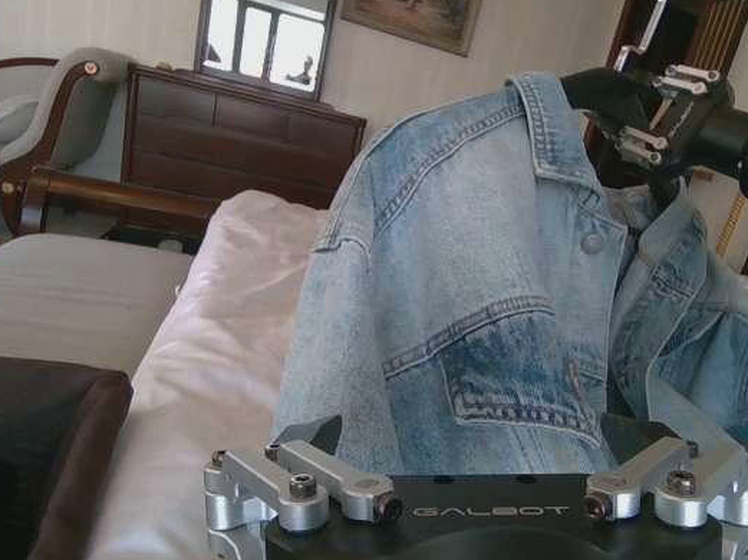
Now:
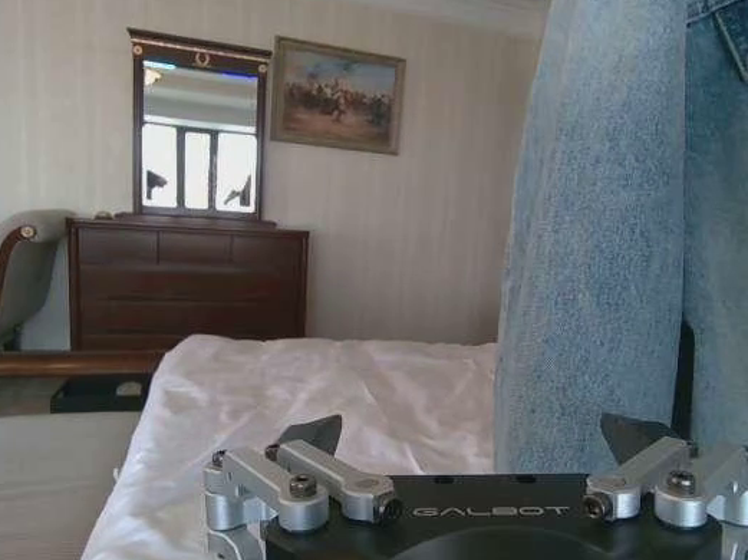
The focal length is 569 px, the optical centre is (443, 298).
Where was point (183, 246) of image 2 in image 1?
[239, 112]
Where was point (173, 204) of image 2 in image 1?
[232, 71]
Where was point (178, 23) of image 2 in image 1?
out of view
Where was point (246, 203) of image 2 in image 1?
[305, 81]
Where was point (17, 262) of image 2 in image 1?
[78, 98]
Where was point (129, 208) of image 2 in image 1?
[190, 66]
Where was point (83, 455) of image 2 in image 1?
[138, 279]
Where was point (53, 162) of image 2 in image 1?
[120, 5]
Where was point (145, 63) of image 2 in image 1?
out of view
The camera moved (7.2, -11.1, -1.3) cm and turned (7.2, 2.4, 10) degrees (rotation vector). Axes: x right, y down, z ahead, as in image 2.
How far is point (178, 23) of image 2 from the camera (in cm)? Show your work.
Same point in image 1: out of view, so can't triangulate
Depth ≈ 313.7 cm
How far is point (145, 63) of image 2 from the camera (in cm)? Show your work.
Same point in image 1: out of view, so can't triangulate
Depth ≈ 311.9 cm
